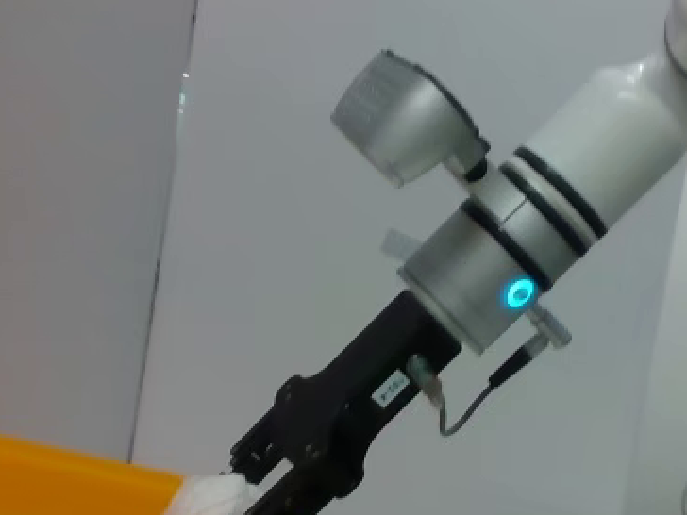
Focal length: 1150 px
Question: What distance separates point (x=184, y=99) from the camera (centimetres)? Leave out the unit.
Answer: 93.9

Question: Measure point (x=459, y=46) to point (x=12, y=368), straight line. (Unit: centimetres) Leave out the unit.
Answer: 40.9

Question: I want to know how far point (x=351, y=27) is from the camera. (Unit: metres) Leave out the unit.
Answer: 0.911

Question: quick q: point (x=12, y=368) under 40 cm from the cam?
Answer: No

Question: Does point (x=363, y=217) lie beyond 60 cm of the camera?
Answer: Yes

